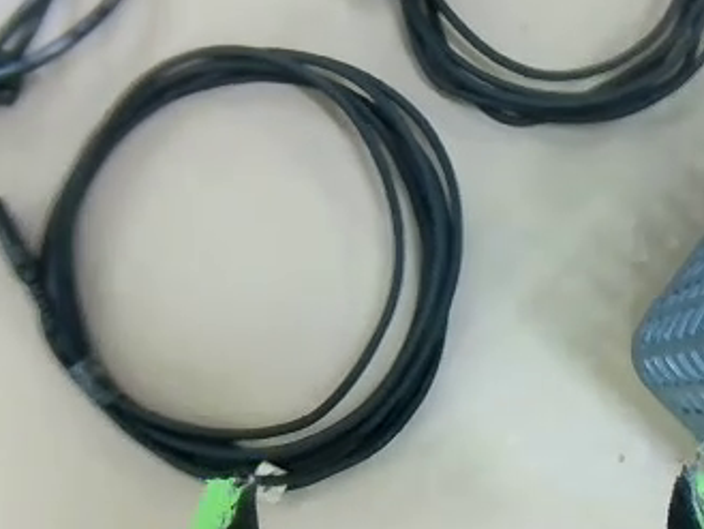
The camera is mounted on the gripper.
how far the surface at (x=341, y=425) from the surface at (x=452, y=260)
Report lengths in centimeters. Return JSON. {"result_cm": 7.5}
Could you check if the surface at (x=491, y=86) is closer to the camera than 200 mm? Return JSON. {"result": false}
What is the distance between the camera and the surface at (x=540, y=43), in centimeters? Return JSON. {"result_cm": 31.9}
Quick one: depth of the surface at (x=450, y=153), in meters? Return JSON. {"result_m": 0.310}
